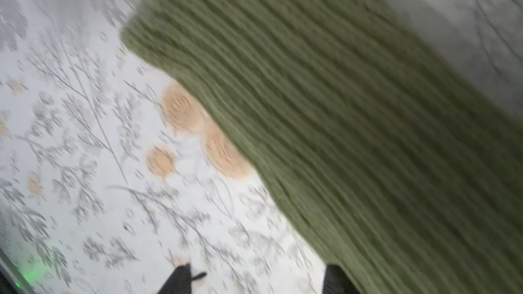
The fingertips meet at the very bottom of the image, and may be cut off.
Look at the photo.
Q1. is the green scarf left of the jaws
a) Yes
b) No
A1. b

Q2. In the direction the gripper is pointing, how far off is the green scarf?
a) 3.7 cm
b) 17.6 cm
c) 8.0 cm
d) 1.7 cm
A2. c

